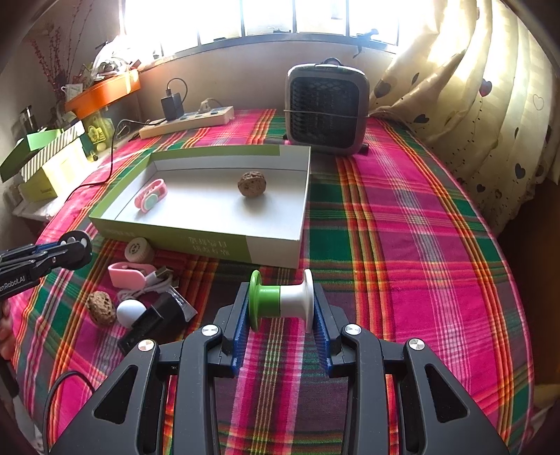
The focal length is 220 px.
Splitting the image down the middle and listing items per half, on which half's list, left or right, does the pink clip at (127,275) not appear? right
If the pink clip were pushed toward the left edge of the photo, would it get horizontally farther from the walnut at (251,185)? yes
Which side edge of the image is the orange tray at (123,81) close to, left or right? left
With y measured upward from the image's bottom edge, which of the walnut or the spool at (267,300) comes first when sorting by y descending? the walnut
